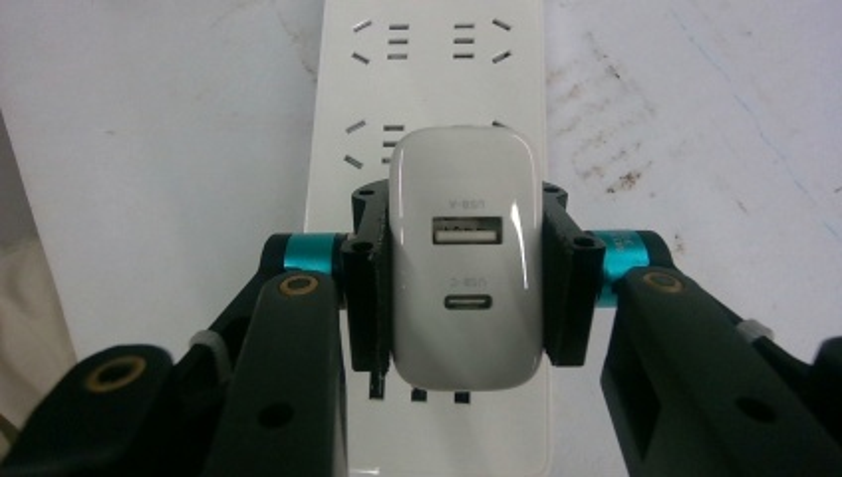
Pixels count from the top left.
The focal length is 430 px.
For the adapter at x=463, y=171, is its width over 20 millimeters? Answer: yes
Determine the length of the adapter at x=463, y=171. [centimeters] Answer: about 5.9 centimeters
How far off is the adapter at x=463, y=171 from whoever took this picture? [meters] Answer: about 0.097 meters
